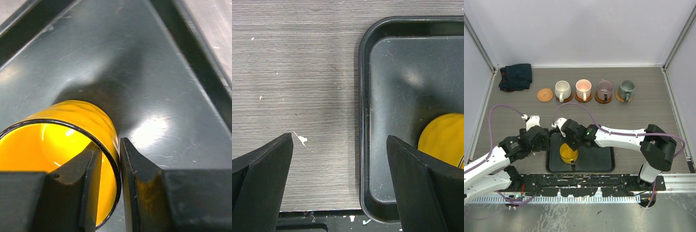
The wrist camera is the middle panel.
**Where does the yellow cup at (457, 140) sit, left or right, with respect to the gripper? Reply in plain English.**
To center on the yellow cup at (457, 140), the arm must translate right.

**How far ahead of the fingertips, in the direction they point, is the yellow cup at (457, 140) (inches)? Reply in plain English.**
For the fingertips to be even with the yellow cup at (457, 140), the arm must advance 0.4 in.

